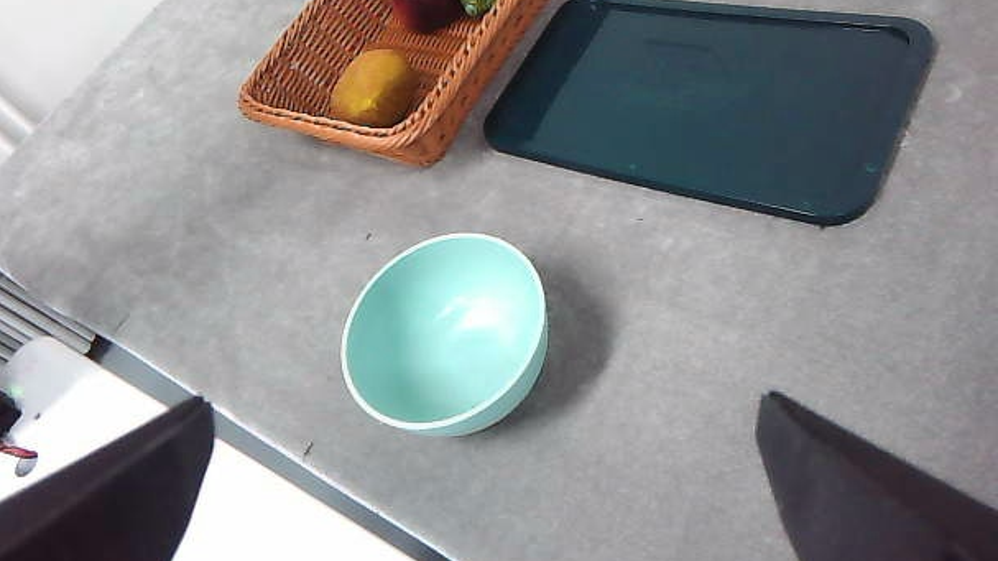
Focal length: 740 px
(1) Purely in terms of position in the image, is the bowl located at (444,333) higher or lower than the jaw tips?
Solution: In the image, the bowl located at (444,333) appears higher than the jaw tips.
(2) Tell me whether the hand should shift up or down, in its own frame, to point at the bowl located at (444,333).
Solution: You'd move down.
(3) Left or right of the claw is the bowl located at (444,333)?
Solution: Left, I think.
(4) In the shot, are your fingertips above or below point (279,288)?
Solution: In the shot, the fingertips are below point (279,288).
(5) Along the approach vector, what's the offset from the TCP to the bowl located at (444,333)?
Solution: Close to 0.301 meters.
